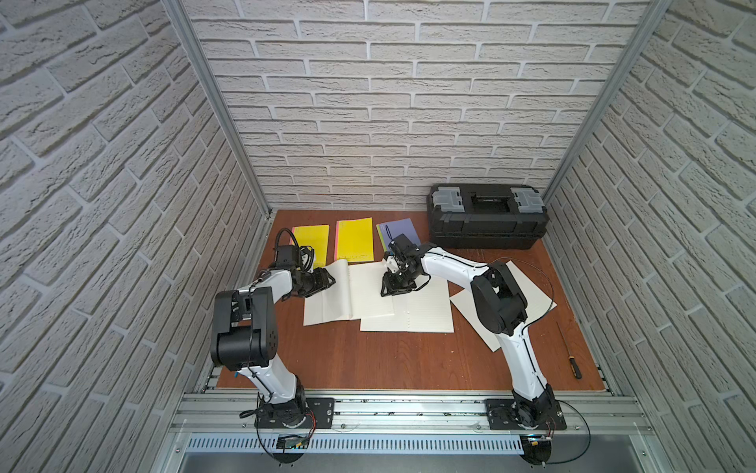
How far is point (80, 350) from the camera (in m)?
0.511
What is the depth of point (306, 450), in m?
0.710
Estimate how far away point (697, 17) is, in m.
0.621
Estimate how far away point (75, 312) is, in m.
0.500
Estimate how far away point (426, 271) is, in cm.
73.8
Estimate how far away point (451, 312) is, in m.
0.936
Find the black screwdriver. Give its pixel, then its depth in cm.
(574, 365), 83.1 cm
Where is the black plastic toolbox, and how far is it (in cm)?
(461, 216), 98.7 cm
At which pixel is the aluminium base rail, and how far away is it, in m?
(356, 413), 0.772 m
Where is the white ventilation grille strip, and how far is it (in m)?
(254, 444), 0.713 m
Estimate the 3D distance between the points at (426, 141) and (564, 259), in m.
0.693
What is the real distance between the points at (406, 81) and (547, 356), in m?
0.933
